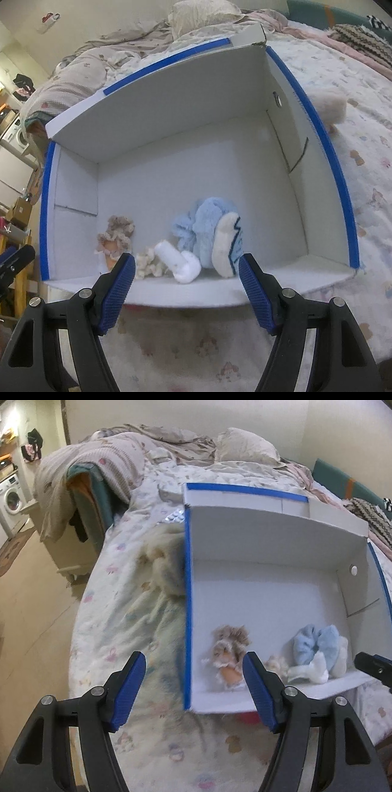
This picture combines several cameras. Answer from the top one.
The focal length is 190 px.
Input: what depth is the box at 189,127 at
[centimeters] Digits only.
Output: 28.0
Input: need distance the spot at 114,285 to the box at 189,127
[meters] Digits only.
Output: 0.257
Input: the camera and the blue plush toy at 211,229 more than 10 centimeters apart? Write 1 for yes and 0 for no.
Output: 1
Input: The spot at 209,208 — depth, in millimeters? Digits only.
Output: 186
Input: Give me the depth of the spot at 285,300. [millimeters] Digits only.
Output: 65
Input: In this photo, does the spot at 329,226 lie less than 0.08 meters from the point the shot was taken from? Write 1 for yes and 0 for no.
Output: 0
